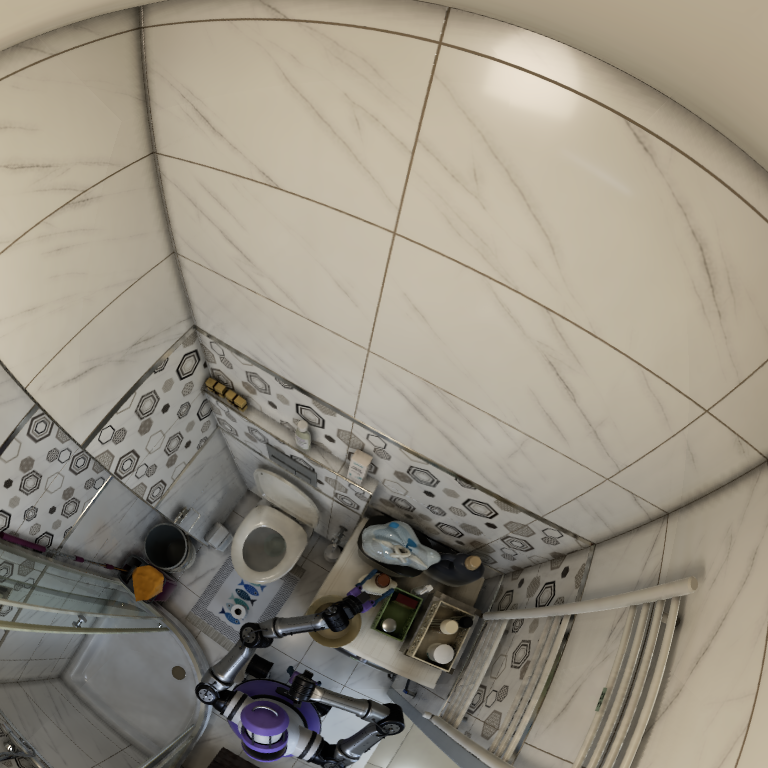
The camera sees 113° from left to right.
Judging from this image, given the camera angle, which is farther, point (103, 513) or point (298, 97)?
point (103, 513)

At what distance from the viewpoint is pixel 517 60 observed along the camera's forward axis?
12.11 inches

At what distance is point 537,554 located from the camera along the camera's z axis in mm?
1182

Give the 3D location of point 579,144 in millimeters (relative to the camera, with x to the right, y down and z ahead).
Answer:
(225, -276, 349)

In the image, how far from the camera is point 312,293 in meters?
0.770

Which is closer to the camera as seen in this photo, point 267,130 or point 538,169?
point 538,169

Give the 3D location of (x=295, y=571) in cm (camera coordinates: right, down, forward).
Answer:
(-54.3, 115.1, 215.2)

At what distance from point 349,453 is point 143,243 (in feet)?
2.908

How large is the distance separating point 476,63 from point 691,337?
0.462m

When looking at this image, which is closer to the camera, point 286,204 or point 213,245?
point 286,204

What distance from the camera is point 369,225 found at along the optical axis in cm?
58.3

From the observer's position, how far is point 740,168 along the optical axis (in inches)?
9.93

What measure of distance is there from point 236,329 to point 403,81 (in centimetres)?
81.5

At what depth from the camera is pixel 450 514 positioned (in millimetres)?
1248

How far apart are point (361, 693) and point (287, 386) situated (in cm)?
194.6

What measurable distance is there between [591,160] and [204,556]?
2582 millimetres

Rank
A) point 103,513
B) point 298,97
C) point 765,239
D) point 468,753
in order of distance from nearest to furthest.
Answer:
point 765,239 < point 298,97 < point 468,753 < point 103,513

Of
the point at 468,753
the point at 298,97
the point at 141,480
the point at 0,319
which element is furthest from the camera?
the point at 141,480

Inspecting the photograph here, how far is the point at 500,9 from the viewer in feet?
0.366

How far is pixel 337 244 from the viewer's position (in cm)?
64.3

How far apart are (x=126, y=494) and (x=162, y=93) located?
1.723 meters

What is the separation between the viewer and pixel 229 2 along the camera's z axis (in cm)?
35.0

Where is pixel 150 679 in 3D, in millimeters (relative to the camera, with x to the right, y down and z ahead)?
(-1365, 1728, 1510)
